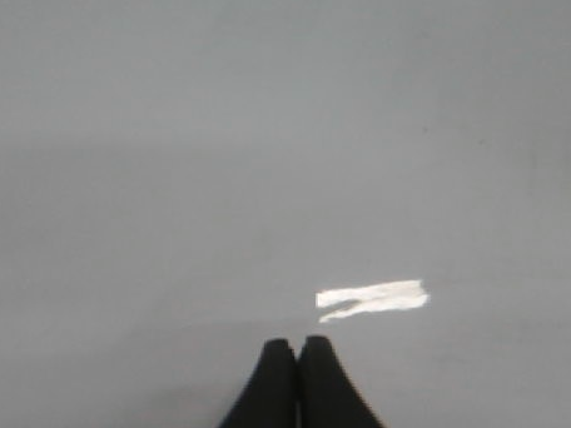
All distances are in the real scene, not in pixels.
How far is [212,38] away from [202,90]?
1.3cm

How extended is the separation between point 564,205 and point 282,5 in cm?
8.4

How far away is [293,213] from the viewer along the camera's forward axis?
0.15m

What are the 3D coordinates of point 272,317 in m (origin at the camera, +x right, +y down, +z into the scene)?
(-0.003, 0.025, 0.146)

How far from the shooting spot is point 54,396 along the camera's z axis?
5.69 inches

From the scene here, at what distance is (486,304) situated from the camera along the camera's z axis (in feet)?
0.48

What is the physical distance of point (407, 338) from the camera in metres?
0.15

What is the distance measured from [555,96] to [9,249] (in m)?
0.14

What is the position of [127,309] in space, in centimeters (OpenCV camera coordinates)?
(-3.7, 2.3, 14.6)

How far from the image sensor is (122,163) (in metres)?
0.15

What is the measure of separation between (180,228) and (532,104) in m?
0.09

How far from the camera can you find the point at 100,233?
0.15m

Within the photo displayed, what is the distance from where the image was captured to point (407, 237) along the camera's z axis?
5.82 inches

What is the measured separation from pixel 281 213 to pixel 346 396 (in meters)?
0.06

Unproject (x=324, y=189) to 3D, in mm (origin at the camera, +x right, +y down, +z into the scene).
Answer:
(10, -6, 147)

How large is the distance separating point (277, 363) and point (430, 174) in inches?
2.71

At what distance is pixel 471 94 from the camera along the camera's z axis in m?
0.15

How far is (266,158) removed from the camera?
0.15m
